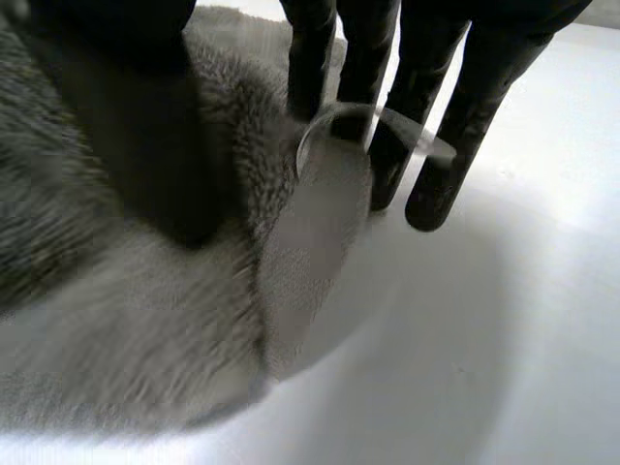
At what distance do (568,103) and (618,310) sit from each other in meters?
0.20

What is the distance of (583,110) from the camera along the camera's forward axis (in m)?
0.27

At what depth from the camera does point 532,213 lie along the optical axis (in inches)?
6.71

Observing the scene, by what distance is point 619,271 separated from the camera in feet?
0.47

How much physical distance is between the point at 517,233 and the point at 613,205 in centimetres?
6.0

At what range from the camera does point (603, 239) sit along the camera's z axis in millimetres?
159

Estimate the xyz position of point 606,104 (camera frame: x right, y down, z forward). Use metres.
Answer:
(0.225, -0.094, 0.283)

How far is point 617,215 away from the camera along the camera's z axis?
0.567 ft

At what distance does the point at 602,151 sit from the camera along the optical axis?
221 mm

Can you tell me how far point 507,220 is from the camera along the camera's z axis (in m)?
0.17

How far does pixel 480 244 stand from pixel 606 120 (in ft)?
0.61

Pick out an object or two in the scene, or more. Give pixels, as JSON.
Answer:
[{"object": "tag", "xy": [426, 143]}]

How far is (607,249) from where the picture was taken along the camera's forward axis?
6.06 inches

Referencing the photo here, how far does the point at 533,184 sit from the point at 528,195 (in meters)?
0.01

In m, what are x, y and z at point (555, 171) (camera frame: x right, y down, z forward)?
(0.131, -0.030, 0.199)
